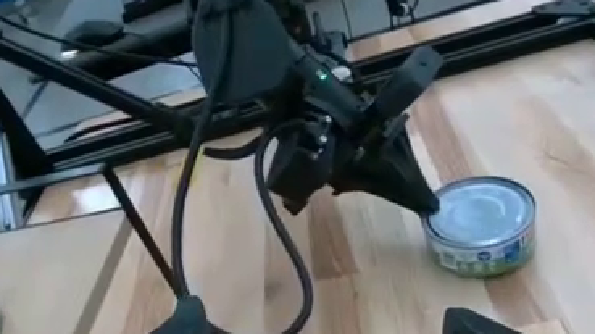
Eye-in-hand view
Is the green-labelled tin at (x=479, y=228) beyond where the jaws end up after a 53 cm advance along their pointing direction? no
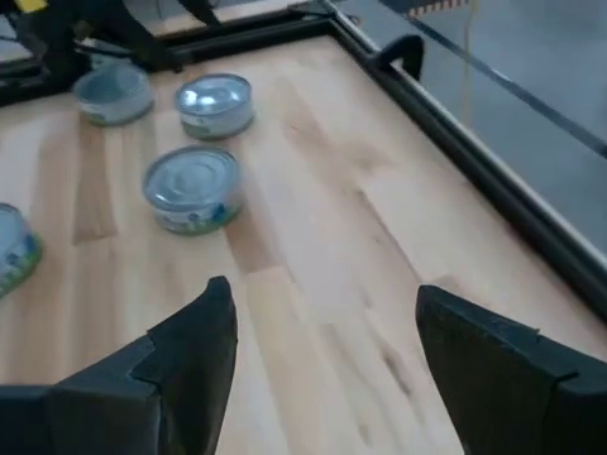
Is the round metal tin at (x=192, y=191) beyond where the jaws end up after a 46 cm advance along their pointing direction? no
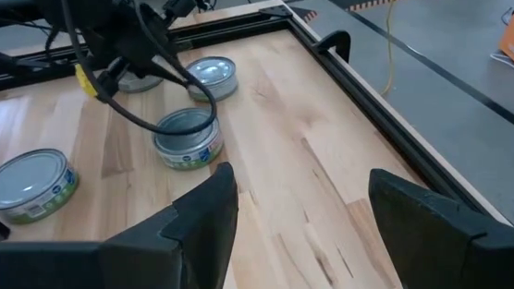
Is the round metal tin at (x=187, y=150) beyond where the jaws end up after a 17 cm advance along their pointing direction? yes
